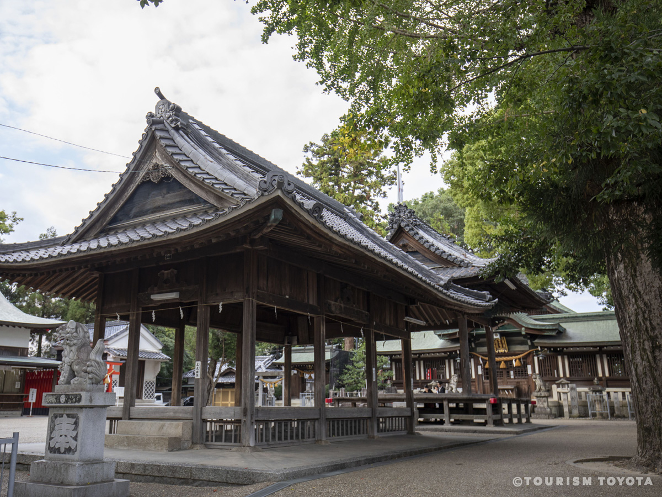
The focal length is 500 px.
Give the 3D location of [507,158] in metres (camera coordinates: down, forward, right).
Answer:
(-1.58, 8.81, 3.09)

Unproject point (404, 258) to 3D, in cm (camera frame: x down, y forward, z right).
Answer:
(30, 1548, 227)

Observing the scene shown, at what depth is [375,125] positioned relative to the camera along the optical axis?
9695mm

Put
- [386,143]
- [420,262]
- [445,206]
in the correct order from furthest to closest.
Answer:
[445,206], [420,262], [386,143]

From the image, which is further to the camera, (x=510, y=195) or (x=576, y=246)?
(x=510, y=195)

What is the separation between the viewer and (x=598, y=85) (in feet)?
16.8

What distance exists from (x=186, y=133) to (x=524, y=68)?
22.6ft

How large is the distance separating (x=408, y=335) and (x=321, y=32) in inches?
320

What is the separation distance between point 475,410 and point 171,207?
47.4 feet

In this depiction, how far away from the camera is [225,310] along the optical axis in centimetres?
1271

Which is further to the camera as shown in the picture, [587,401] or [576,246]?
[587,401]

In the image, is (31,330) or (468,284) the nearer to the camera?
(468,284)

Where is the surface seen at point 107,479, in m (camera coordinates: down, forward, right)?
(2.72, 5.94, -2.63)

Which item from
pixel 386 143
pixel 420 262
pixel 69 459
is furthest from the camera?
pixel 420 262

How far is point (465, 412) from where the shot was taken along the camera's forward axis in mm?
17328

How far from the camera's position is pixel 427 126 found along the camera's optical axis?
9.70 m

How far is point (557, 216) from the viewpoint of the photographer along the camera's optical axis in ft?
25.3

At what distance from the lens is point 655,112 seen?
20.8 feet

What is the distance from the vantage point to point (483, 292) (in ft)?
46.4

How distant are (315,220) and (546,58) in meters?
5.01

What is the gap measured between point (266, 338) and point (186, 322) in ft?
7.78

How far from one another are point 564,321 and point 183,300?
82.4ft

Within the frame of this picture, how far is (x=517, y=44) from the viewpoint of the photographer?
7559 mm
